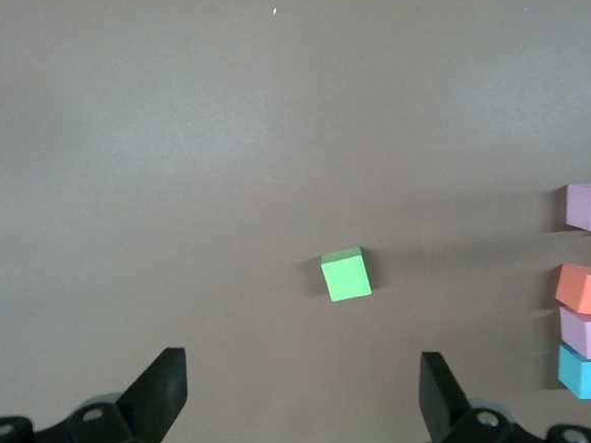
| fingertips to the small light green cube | 41.0cm. |
